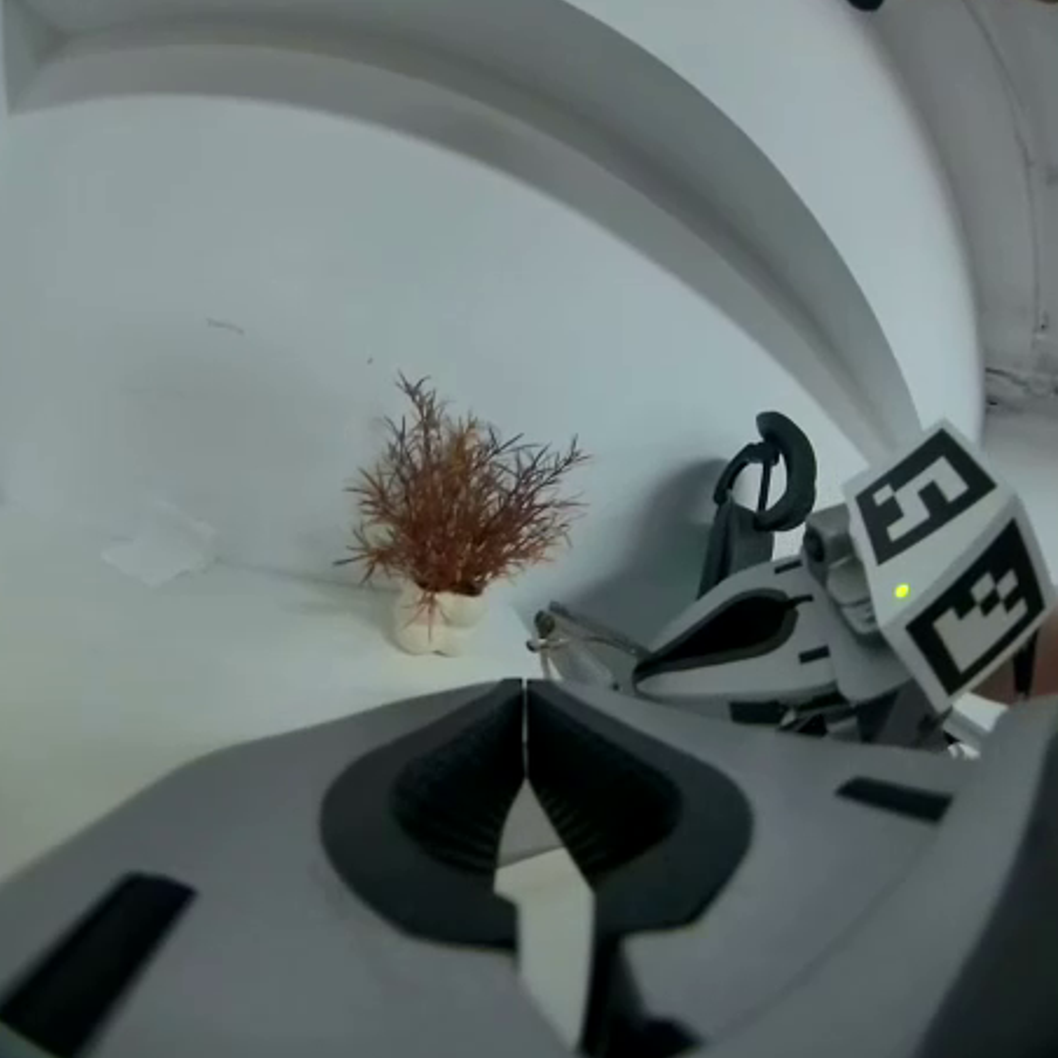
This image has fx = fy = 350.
**How about the small white pot at 441,621, does it exceed 4 in across?**
no

**Depth to the rust-brown dried plant at 466,506, please. I need it in inches. No need to be exact.**
about 13 in

